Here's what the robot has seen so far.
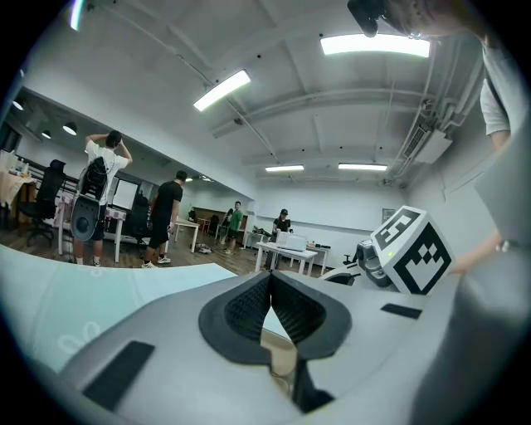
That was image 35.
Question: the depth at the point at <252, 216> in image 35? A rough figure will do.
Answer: 5.3 m

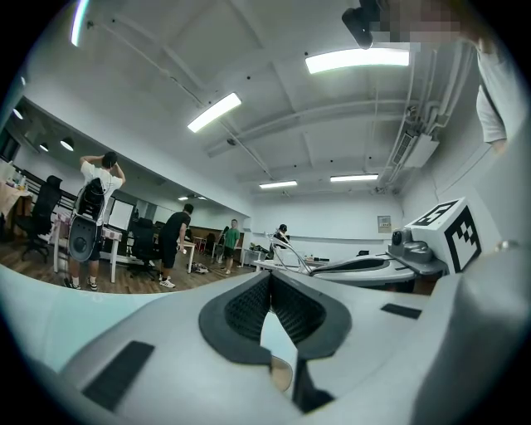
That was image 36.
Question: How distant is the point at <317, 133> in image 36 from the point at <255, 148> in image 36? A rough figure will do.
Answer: 1.7 m

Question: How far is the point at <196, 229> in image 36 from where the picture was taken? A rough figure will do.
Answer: 6.2 m

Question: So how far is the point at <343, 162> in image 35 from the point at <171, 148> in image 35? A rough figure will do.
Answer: 4.6 m

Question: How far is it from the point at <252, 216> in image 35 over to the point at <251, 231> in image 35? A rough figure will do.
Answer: 0.6 m

